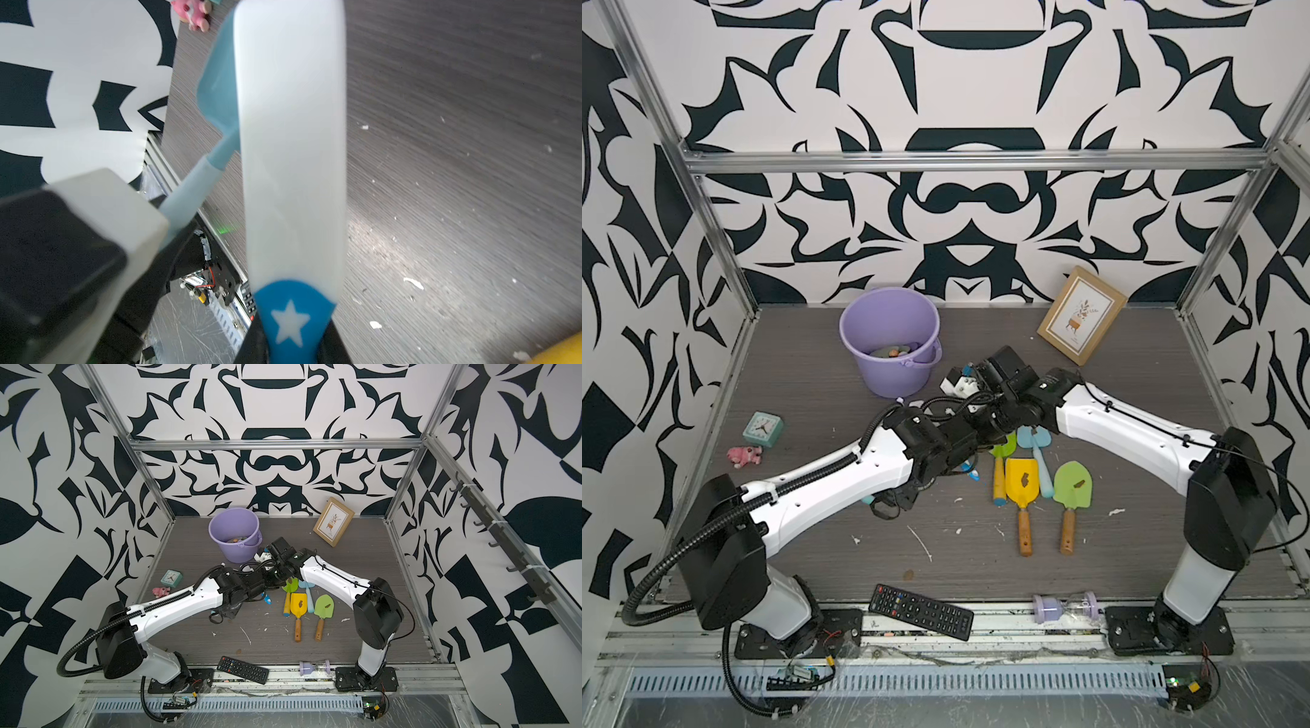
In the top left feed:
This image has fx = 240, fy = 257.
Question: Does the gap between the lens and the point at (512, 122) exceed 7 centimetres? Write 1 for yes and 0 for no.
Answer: 1

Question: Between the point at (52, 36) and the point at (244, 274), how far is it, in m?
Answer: 0.455 metres.

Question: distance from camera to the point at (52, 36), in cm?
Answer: 38.1 centimetres.

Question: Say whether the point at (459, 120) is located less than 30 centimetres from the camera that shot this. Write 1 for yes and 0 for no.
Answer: 1

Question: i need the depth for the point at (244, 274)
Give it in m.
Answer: 0.364 metres.

